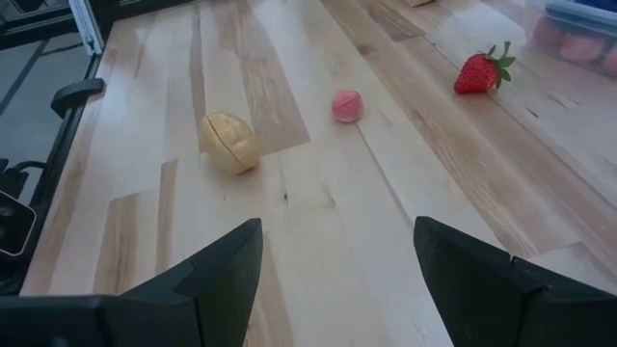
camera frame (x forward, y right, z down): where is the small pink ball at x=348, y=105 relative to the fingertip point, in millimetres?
(163, 24, -79)

